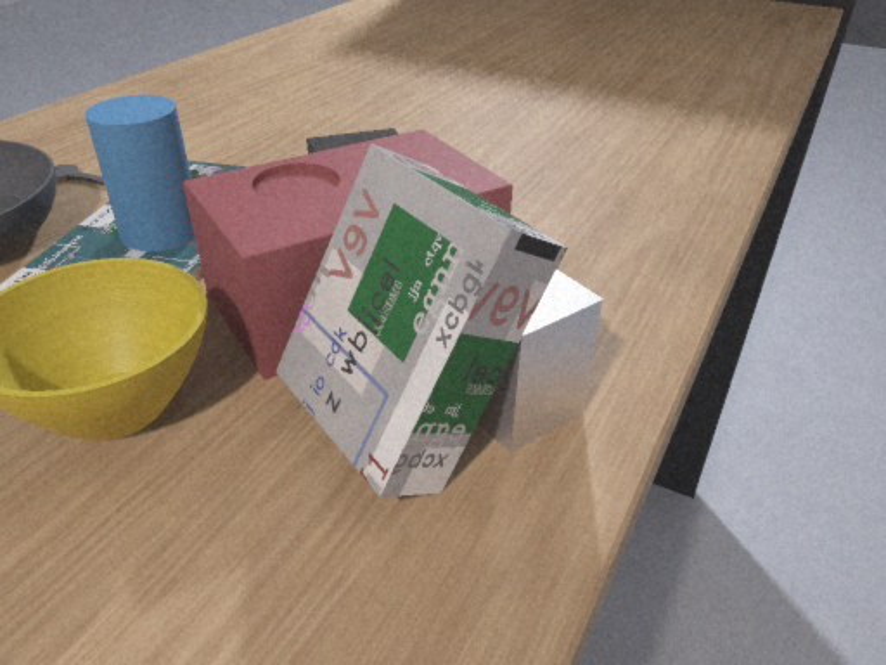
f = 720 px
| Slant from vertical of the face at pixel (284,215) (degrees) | 90 |
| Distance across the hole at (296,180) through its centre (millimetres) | 39 |
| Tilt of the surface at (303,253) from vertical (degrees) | 0 |
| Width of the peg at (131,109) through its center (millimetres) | 42 |
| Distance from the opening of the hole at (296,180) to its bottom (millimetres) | 4 |
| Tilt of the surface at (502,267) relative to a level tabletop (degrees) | 89 |
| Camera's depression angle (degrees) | 37 |
